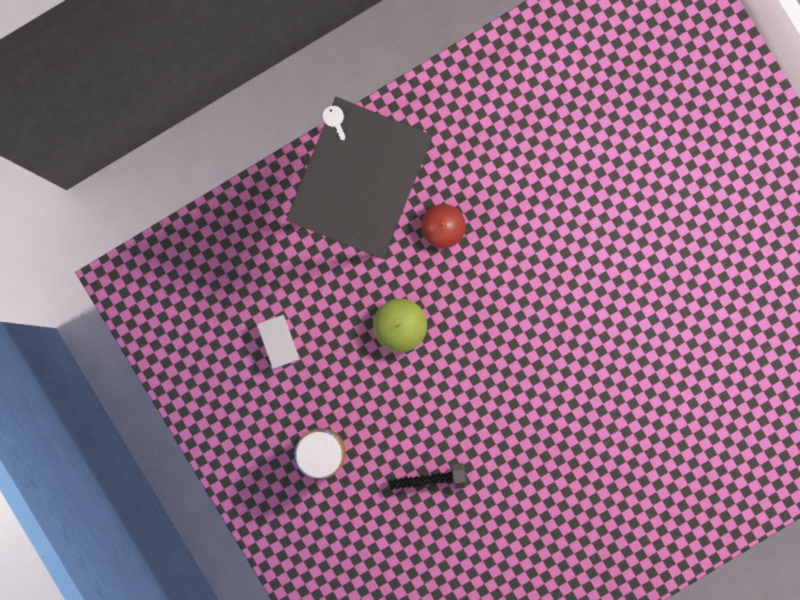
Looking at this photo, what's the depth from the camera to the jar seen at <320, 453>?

about 10.3 ft

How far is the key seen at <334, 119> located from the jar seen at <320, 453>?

about 1.6 ft

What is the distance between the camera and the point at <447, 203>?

about 10.7 ft

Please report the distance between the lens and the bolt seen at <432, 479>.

about 10.6 ft

